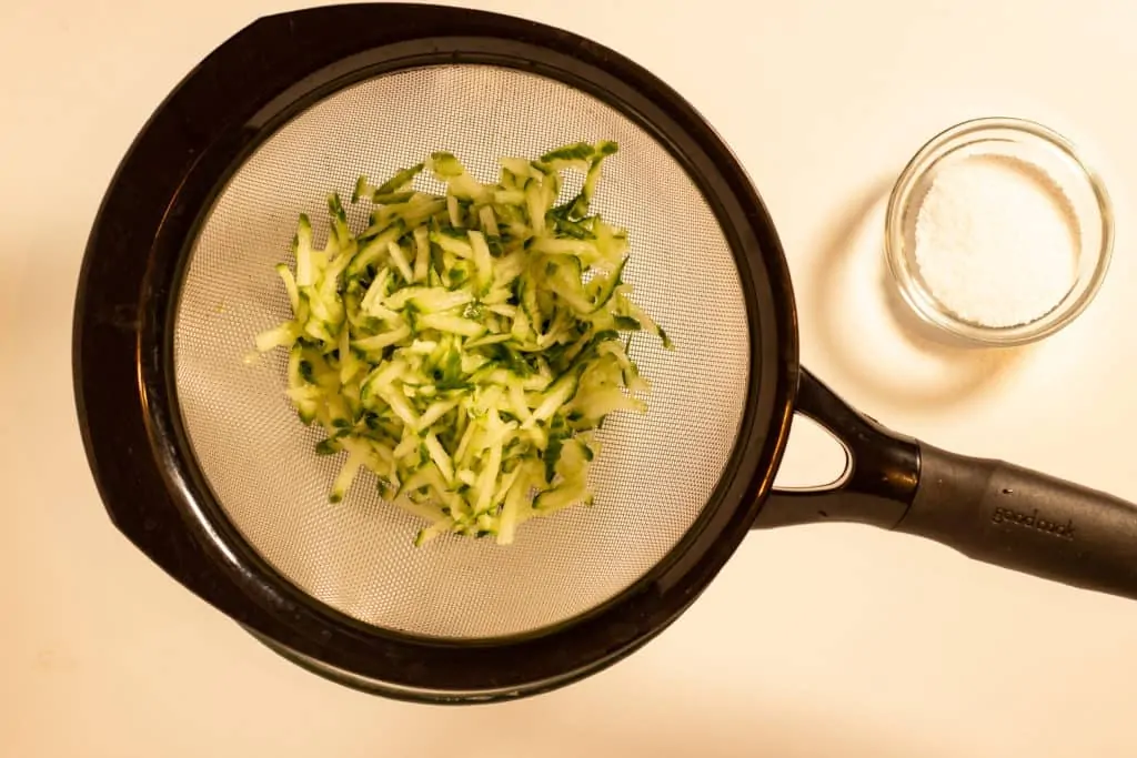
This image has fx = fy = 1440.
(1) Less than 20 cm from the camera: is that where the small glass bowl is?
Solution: Nope.
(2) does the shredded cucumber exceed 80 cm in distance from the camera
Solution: Nope.
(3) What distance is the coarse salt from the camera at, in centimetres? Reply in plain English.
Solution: The camera is 43.1 cm from the coarse salt.
